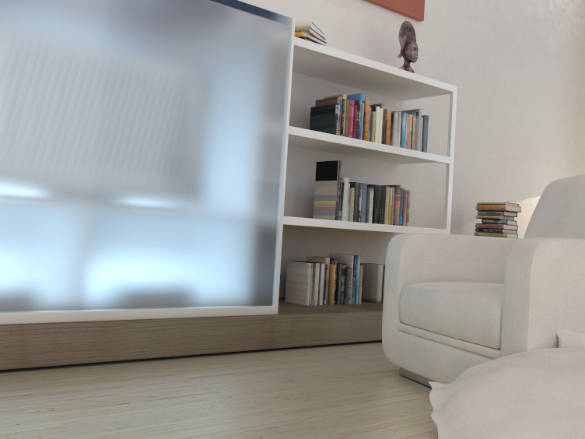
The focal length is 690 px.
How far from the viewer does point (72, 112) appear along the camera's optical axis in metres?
2.56

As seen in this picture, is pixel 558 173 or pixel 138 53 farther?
pixel 558 173

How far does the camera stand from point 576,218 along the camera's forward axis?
2703 mm

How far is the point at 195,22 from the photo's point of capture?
2.90 metres

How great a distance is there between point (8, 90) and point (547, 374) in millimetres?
1974

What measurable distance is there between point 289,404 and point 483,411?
63cm

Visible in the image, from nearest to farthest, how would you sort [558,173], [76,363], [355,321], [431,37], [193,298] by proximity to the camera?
[76,363] < [193,298] < [355,321] < [431,37] < [558,173]

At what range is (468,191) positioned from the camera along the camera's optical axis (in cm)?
531

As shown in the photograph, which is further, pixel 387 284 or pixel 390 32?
pixel 390 32

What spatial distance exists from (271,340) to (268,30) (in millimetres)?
1418

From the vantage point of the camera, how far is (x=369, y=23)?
15.0 ft

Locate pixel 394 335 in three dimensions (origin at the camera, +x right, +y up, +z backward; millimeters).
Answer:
(409, -465, -2789)

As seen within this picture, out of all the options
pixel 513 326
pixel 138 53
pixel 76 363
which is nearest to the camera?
pixel 513 326

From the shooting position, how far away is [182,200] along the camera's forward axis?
287cm

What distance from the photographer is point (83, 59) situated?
2581mm

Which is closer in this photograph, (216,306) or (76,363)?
(76,363)

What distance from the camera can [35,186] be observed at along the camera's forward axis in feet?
8.12

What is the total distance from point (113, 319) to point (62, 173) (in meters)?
0.59

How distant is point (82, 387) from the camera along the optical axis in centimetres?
226

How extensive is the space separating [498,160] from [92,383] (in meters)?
4.12

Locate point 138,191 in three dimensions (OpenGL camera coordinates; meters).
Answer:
(-0.61, 0.11, -2.74)

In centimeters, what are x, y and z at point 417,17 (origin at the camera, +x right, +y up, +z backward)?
(88, 142, -482)

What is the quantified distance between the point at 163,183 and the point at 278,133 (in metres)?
0.65
